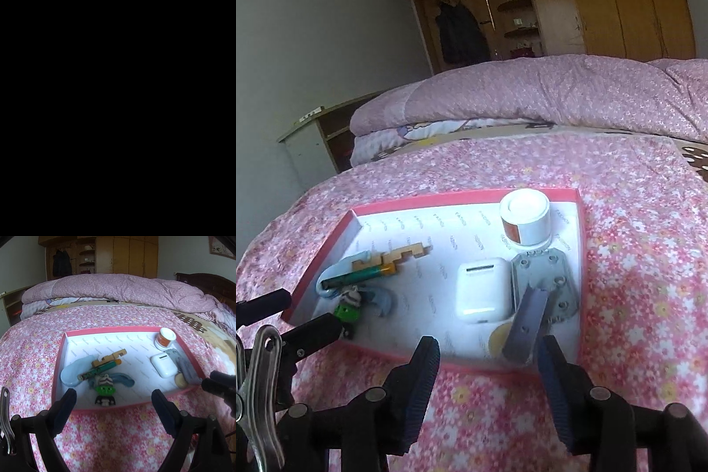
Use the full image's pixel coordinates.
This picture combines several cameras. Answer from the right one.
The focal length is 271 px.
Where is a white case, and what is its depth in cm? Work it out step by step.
Location: (483, 288)
Edge pixels: (456, 292), (511, 288)
Size in the image = sqrt((511 - 456)^2 + (292 - 288)^2) = 55 px
Real size ≈ 4.2 cm
Depth = focal length * real size / size in the image = 271 * 4.2 / 55 = 20.7 cm
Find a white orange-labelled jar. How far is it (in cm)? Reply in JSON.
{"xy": [527, 217], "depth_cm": 20.4}
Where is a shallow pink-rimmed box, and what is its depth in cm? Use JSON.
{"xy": [582, 259], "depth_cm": 19.7}
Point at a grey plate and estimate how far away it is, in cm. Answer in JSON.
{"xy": [547, 281], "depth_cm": 20.8}
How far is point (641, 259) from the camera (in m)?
0.195
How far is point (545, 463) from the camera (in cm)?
13.2
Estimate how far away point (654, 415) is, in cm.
6.5
